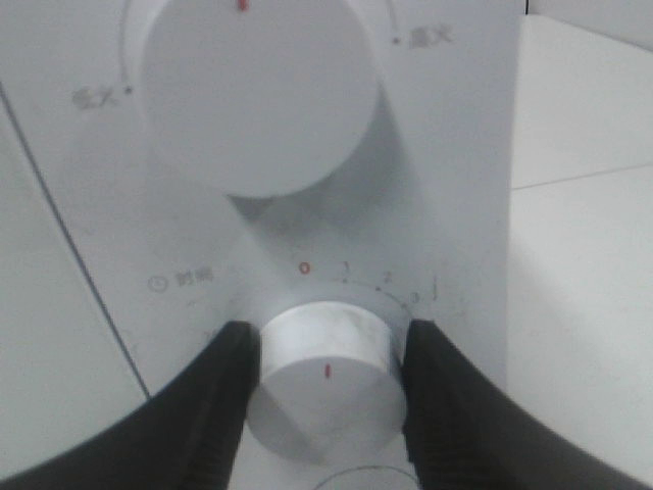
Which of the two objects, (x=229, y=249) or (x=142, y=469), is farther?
(x=229, y=249)

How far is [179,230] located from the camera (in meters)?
0.104

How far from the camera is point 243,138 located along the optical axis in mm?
79

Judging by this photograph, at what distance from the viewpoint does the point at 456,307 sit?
119 millimetres

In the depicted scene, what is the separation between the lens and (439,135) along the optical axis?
0.098 m

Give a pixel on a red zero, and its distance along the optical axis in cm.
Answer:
(303, 268), 11.0 cm

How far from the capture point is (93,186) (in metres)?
0.101

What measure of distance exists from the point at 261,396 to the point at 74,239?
5.1 centimetres

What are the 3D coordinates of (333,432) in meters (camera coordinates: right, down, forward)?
(0.001, 0.045, 0.113)

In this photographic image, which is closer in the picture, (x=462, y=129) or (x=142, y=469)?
(x=142, y=469)

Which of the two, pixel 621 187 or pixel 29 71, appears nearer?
pixel 29 71

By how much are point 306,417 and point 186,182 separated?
0.056 m

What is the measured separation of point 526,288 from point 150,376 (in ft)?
0.761

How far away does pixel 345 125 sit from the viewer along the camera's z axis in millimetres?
79

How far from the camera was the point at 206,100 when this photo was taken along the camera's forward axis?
76 mm

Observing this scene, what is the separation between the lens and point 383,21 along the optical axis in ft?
0.286

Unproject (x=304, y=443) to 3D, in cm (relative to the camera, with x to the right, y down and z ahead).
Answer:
(-0.5, 4.8, 11.4)

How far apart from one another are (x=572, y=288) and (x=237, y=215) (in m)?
0.244
